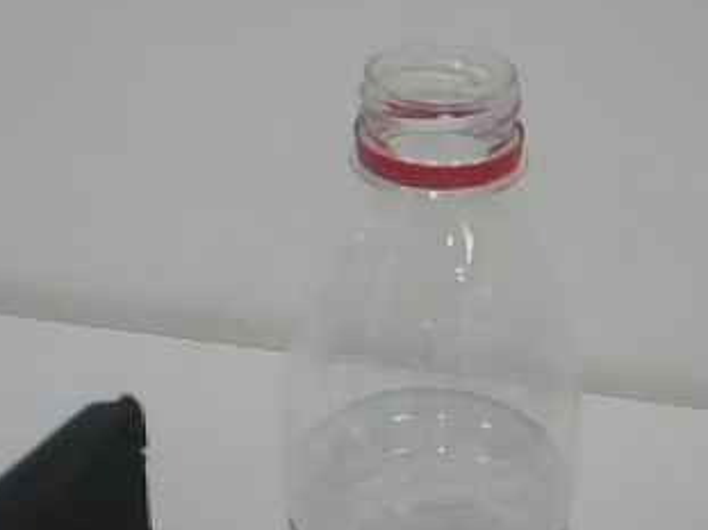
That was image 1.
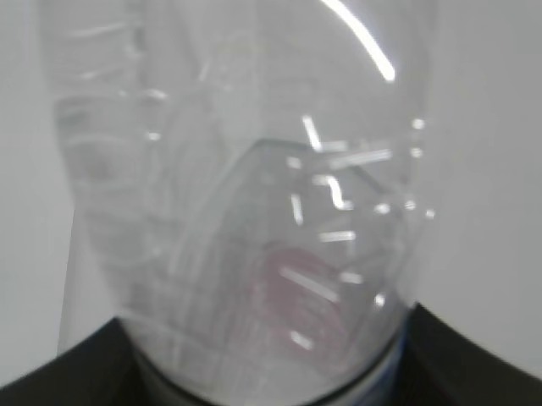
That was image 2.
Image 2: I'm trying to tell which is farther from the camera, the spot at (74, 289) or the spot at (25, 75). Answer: the spot at (74, 289)
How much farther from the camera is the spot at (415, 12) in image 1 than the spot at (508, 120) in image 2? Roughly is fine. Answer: 0.06 metres
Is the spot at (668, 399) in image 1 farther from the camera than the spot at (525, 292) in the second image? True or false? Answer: true
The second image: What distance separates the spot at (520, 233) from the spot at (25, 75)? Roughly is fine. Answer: roughly 0.46 metres
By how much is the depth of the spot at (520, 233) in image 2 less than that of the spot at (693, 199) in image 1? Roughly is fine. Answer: 0.09 metres
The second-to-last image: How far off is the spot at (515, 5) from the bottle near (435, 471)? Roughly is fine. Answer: roughly 0.24 metres
